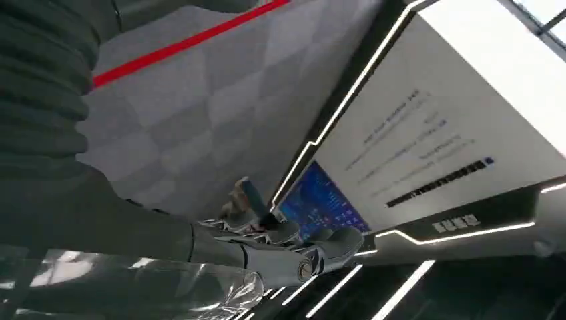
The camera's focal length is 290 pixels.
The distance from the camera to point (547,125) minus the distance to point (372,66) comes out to -0.72 meters.
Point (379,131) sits 4.02 meters from the camera.
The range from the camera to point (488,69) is 2.86 meters.
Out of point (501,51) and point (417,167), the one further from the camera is point (417,167).
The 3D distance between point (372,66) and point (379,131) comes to 0.93 meters.
